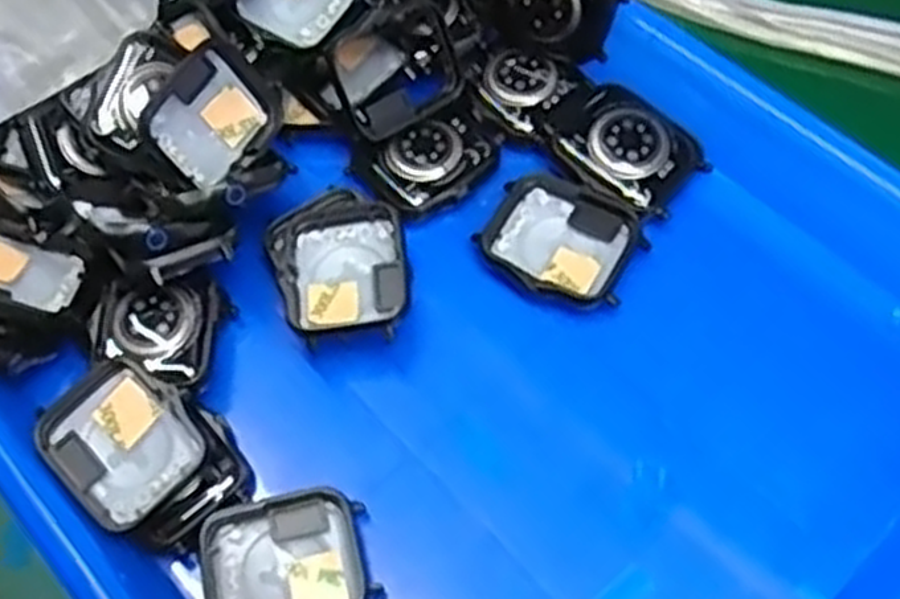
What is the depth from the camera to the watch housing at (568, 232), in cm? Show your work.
Edge pixels: (473, 241), (617, 299)
Physical span parallel to the image plane ≈ 4.9 cm
Apparent span = √((617 − 473)² + (299 − 241)²) = 155 px
Focal length ≈ 1010 px
Distance from the camera = focal length × physical span ÷ apparent span = 1010 × 4.9 ÷ 155 = 31.9 cm
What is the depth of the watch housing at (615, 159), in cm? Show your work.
Edge pixels: (559, 101), (680, 189)
Physical span parallel to the image plane ≈ 4.8 cm
Apparent span = √((680 − 559)² + (189 − 101)²) = 150 px
Distance from the camera = focal length × physical span ÷ apparent span = 1010 × 4.8 ÷ 150 = 32.3 cm
